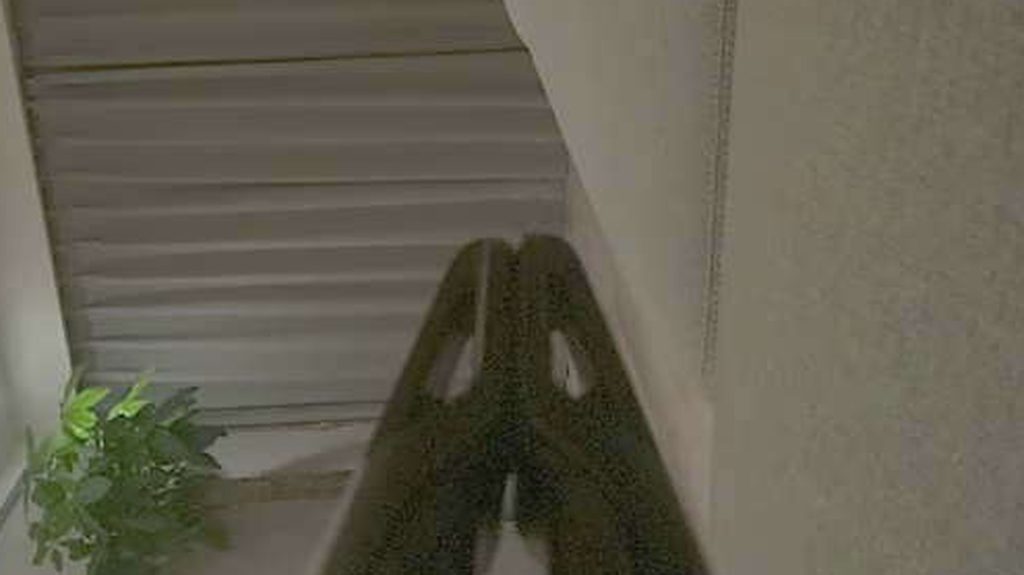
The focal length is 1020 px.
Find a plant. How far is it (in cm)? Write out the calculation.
Position in the image: (121, 464)
Endpoints: (30, 504), (205, 497)
Size in pixels = sqrt((205 - 30)**2 + (504 - 497)**2) = 175 px
Physical size ~ 57.5 cm
Depth = focal length * physical size / size in pixels = 1020 * 57.5 / 175 = 335.1 cm
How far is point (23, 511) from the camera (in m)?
3.957
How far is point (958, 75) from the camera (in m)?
0.213
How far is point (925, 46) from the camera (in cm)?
22.7
